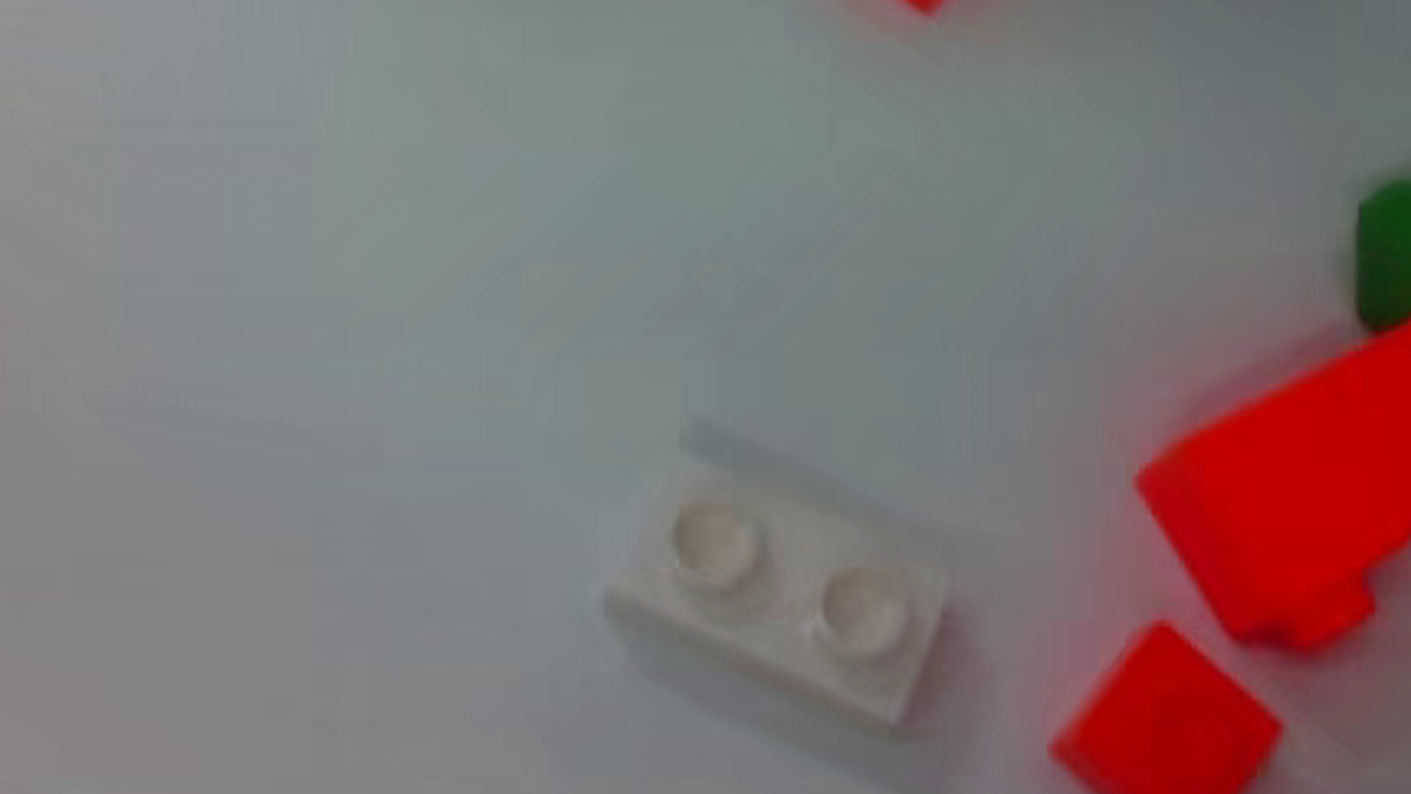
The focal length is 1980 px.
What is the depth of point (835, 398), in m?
0.21
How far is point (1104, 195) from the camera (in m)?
0.22
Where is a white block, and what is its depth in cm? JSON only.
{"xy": [808, 602], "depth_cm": 19.5}
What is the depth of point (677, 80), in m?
0.22
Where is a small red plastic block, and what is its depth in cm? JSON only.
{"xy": [1173, 736], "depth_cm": 19.3}
